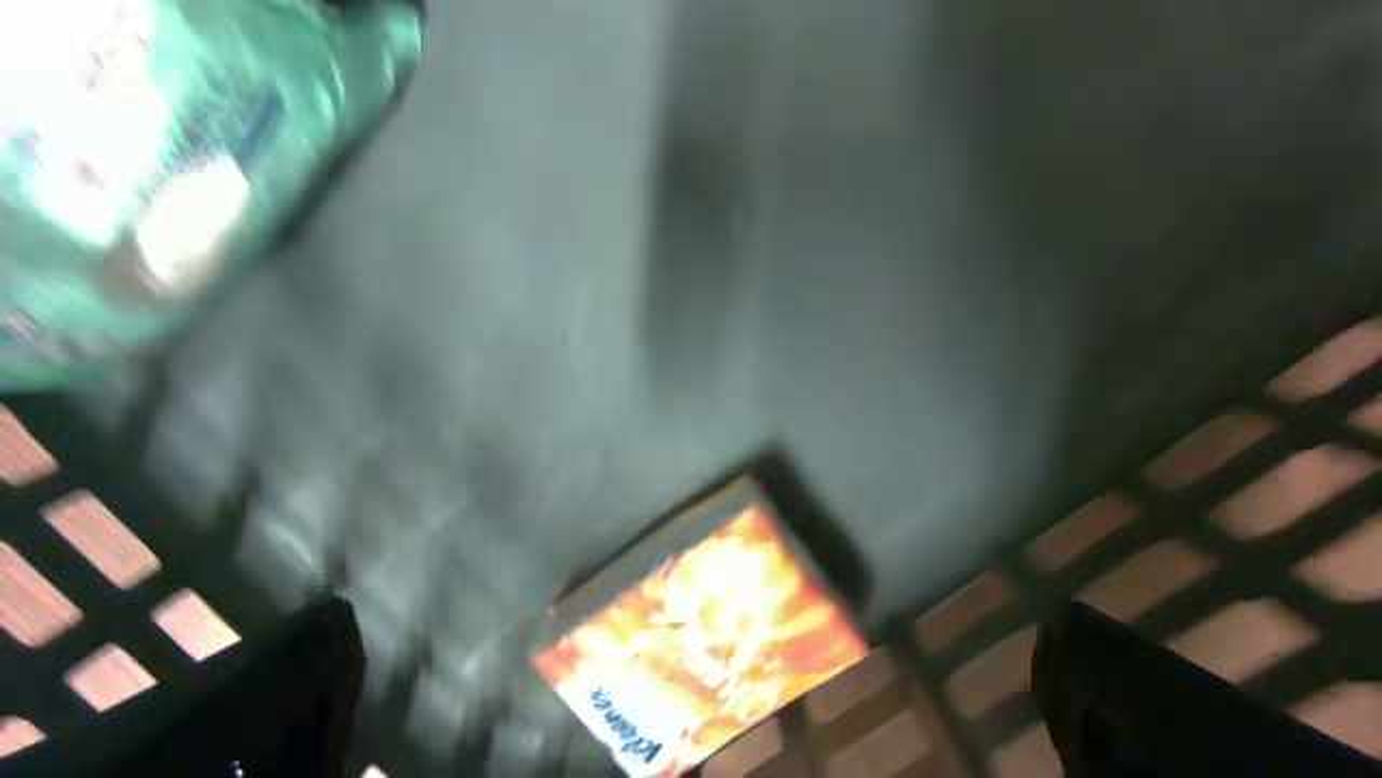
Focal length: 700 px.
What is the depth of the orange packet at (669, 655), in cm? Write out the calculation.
True span ≈ 8.0 cm
Edges: (582, 719), (808, 557)
Span in pixels = √((808 − 582)² + (719 − 557)²) = 278 px
Depth = focal length × true span ÷ span in pixels = 700 × 8.0 ÷ 278 = 20.1 cm
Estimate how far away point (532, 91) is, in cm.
18.0
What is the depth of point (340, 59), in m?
0.159
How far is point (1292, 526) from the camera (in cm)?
15.1
